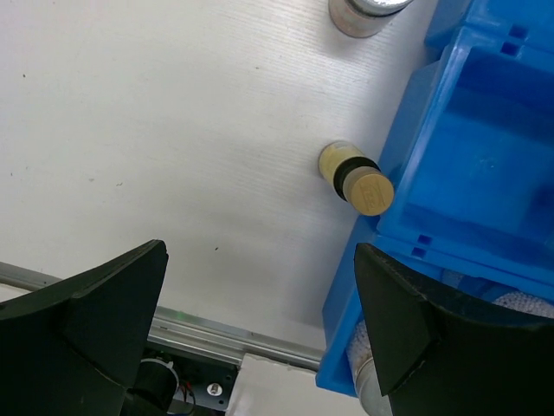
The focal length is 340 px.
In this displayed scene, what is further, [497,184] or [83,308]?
[497,184]

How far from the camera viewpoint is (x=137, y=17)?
330 mm

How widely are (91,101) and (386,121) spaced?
308 millimetres

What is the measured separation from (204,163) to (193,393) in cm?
30.1

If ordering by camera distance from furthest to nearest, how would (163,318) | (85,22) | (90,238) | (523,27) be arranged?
(163,318), (90,238), (85,22), (523,27)

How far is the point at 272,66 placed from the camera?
0.336 meters

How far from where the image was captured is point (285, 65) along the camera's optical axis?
0.336m

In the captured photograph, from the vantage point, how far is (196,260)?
398mm

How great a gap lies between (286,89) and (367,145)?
3.96 inches

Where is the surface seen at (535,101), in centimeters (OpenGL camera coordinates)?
(23.8, 9.8, -30.1)

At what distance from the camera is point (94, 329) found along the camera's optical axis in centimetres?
9.2

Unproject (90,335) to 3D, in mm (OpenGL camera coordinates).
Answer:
(-48, -33, -90)

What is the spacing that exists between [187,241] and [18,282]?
8.95 inches

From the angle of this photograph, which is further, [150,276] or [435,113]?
[435,113]

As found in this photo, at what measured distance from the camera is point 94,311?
0.092 metres

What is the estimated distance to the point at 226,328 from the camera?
1.389 ft

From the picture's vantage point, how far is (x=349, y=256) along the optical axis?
352 millimetres
